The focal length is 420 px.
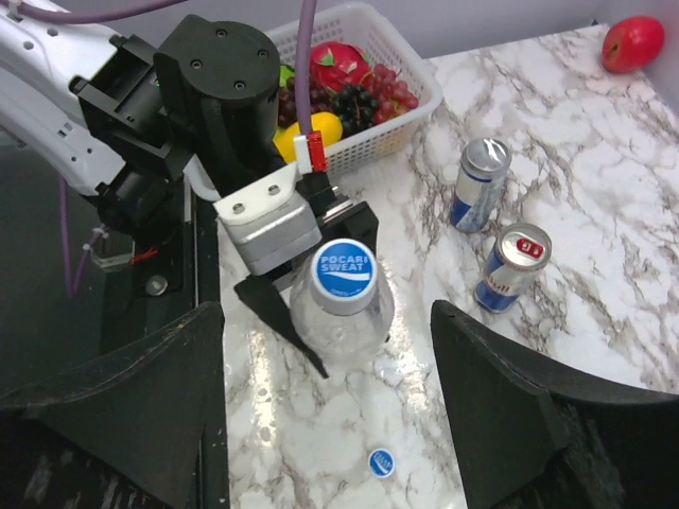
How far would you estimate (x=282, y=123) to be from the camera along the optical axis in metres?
0.561

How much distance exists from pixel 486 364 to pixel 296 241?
0.441ft

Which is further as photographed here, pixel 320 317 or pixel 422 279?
pixel 422 279

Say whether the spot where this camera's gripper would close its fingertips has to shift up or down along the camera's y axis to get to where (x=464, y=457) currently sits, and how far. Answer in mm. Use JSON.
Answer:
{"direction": "down", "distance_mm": 34}

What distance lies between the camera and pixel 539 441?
0.068 m

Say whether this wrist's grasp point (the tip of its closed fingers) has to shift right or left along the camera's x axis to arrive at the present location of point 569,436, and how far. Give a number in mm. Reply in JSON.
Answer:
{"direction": "right", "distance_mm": 39}

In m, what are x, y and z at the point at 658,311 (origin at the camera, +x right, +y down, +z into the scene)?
(0.378, 0.065, 0.493)

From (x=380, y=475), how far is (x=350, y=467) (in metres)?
0.033

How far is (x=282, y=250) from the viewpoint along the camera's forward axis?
0.210 metres

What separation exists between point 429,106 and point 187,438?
51.0 centimetres

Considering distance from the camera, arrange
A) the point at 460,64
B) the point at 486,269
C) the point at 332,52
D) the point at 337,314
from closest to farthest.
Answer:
1. the point at 337,314
2. the point at 486,269
3. the point at 332,52
4. the point at 460,64

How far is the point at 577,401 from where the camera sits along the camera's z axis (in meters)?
0.060

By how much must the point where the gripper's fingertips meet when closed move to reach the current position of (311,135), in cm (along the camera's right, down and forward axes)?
(-0.9, -7.9, 5.3)

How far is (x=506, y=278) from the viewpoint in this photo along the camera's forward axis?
0.419 m

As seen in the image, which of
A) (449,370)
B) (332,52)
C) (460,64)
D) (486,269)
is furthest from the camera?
(460,64)

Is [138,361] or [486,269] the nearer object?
[138,361]

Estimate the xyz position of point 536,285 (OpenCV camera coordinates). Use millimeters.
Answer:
(244, 37, 522)

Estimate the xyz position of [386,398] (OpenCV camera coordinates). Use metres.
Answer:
(0.051, 0.163, 0.479)

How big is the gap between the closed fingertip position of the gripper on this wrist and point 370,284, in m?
0.036

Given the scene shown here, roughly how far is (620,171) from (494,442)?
63.5 centimetres

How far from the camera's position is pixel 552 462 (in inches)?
2.53

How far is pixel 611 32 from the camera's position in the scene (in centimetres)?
64.0

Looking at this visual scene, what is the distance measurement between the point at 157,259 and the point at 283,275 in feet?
1.221

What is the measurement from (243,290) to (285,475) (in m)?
0.300

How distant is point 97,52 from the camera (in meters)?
0.289

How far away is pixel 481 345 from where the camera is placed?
3.95 inches

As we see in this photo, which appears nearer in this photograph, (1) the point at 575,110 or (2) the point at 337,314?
(2) the point at 337,314
